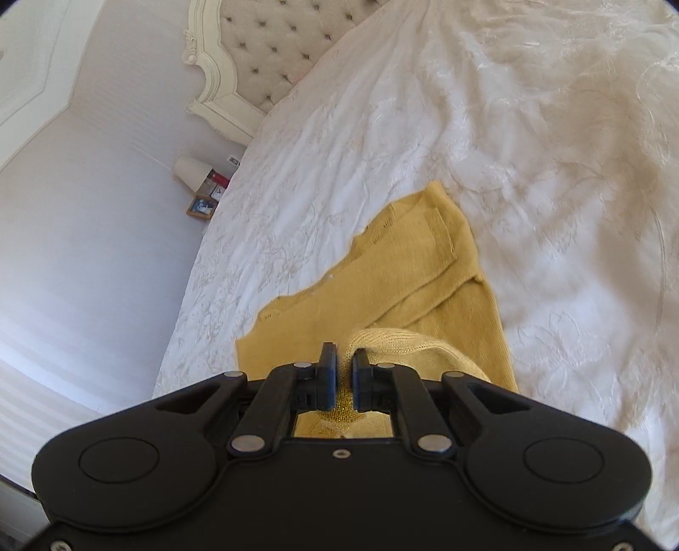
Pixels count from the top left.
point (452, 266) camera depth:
29.3cm.
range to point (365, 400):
10.4cm.
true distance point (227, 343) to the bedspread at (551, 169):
63.5cm.
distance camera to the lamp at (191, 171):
179.3cm.
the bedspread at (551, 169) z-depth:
23.6cm.
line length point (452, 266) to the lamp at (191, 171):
198.4cm.
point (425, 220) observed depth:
34.7cm.
